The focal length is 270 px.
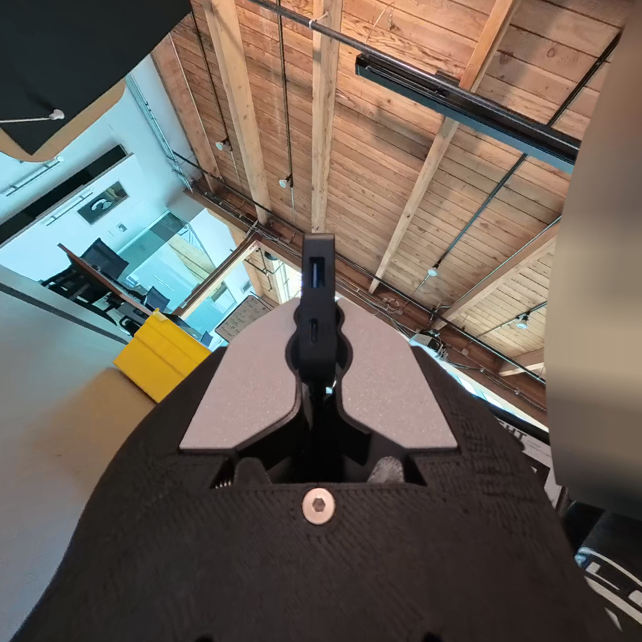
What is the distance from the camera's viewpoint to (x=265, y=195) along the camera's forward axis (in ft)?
15.525

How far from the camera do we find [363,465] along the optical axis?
7.4cm

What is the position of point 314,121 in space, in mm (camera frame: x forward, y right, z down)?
(2753, -63, -2042)

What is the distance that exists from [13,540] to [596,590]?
0.330 metres

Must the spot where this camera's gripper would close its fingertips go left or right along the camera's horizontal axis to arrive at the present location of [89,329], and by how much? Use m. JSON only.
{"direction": "left", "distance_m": 0.458}

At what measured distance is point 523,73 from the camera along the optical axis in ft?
6.002

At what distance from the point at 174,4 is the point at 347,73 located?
2.689 m

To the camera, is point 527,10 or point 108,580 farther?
point 527,10

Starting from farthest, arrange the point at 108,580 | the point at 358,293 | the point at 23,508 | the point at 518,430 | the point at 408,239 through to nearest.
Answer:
the point at 358,293, the point at 408,239, the point at 518,430, the point at 23,508, the point at 108,580

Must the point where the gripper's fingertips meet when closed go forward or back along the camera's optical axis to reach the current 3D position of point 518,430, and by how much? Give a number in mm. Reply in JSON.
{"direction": "forward", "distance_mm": 451}

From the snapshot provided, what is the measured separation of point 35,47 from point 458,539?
1.979 ft

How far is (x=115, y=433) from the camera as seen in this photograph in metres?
0.248

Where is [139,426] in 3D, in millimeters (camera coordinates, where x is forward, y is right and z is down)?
(68, -46, 27)

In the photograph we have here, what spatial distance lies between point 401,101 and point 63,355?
10.031ft

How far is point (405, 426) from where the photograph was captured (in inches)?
2.65

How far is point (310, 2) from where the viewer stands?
2.247m

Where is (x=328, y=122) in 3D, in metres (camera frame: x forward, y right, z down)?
(2.888, 0.084, -2.124)

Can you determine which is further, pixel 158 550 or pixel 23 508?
pixel 23 508

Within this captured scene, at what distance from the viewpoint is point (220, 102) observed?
3744 mm

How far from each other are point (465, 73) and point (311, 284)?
2532 mm

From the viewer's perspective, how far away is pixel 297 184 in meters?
4.130

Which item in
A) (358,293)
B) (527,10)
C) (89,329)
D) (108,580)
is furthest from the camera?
(358,293)

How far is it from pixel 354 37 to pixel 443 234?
79.95 inches

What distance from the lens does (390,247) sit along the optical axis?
11.595 feet

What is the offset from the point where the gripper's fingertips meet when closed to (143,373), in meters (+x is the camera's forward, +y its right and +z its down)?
(0.266, -0.268, 0.089)

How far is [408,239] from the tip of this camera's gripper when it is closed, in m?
3.821
